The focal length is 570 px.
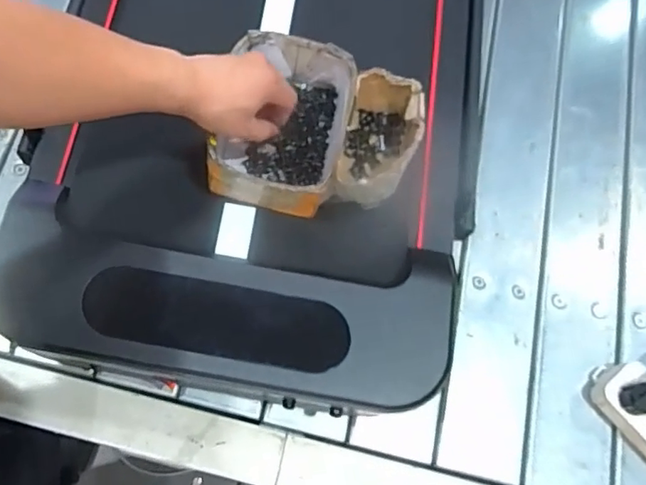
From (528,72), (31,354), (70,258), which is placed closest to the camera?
(70,258)

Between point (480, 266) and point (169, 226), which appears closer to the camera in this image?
point (169, 226)

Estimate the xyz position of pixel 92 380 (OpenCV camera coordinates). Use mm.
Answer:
(-274, 163, 632)

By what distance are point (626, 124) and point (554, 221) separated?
0.230 meters

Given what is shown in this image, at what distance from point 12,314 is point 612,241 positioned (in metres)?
0.744

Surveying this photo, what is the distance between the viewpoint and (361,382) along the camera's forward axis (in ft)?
1.857

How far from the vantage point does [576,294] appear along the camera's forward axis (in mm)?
768

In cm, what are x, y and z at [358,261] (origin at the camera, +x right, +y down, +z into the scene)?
(3.7, 2.2, 64.4)

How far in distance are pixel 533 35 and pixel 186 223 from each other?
0.620 meters

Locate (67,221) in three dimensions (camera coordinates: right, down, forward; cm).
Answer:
(-28.7, -2.3, 60.4)

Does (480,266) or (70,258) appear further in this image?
(480,266)

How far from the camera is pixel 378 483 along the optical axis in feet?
2.086

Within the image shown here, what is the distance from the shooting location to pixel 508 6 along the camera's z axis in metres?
0.921

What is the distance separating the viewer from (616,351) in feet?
2.471

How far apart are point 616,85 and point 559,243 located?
31.5cm

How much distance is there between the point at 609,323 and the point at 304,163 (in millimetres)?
439

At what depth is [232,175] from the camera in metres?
0.586

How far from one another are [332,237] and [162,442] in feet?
0.999

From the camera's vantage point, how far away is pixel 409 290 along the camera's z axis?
60.5 centimetres

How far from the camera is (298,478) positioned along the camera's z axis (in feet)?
2.048

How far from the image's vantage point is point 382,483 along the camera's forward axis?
637mm

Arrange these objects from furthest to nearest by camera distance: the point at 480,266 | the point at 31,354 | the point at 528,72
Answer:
the point at 528,72
the point at 480,266
the point at 31,354

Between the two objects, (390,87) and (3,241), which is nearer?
(3,241)
